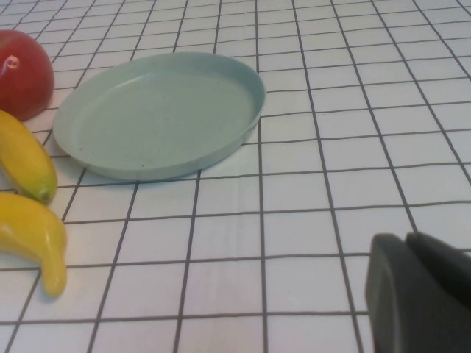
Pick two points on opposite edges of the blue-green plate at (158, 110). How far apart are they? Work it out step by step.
Real size ≈ 17.6 cm
Edges: (53, 128), (262, 106)
Apparent size = √((262 - 53)² + (128 - 106)²) = 210 px
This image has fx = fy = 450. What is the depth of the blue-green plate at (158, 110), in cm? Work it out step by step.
Distance from the camera = focal length · real size / apparent size = 450 · 17.6 / 210 = 37.7 cm
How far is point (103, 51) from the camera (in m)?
0.516
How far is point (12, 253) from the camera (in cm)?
30.1
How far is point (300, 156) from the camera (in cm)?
33.9
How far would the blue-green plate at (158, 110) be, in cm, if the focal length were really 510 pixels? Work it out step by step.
Distance from the camera = focal length · real size / apparent size = 510 · 17.6 / 210 = 42.7 cm
